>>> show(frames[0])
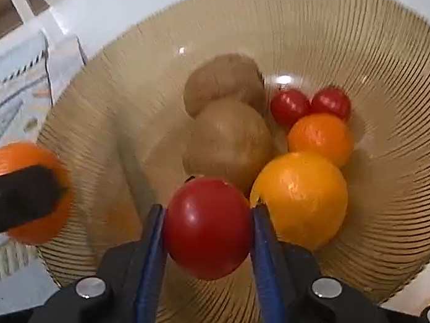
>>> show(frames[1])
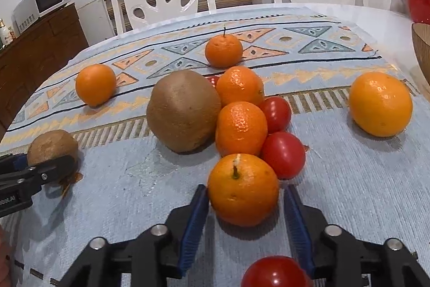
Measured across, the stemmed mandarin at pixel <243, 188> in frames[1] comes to four centimetres.
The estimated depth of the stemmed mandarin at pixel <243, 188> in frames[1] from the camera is ten centimetres.
